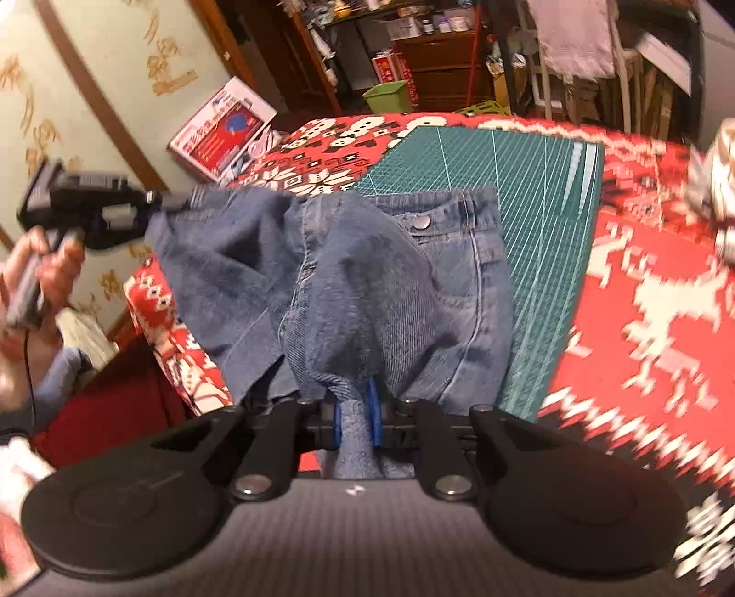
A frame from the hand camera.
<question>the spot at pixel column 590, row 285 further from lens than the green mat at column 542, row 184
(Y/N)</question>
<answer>N.</answer>
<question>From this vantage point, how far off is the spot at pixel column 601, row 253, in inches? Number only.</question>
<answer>9.4</answer>
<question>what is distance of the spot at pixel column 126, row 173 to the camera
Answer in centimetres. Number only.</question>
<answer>128.8</answer>
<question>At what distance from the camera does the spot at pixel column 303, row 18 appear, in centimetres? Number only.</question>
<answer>157.6</answer>
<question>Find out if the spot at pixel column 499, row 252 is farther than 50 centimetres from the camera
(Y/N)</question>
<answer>N.</answer>
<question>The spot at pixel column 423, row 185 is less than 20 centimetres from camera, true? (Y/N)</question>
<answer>N.</answer>
